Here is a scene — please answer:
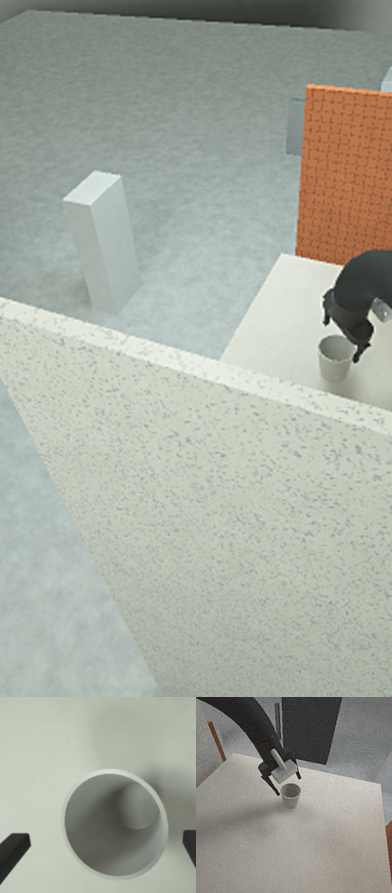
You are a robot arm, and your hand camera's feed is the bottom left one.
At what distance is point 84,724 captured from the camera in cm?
21.0

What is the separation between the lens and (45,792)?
241 millimetres

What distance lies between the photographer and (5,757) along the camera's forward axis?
259 millimetres

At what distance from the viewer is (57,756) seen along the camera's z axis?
0.228m

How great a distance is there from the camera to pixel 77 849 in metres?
0.146

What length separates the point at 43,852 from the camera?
25.2 cm

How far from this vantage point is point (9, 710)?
24.8 centimetres

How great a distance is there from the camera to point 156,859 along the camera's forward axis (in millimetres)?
120
